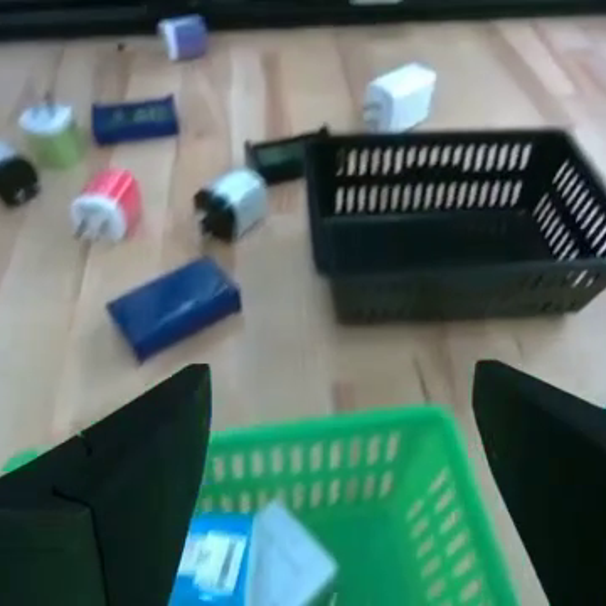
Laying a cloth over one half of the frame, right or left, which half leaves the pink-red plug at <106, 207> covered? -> Left
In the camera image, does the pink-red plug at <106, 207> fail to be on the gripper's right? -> Yes
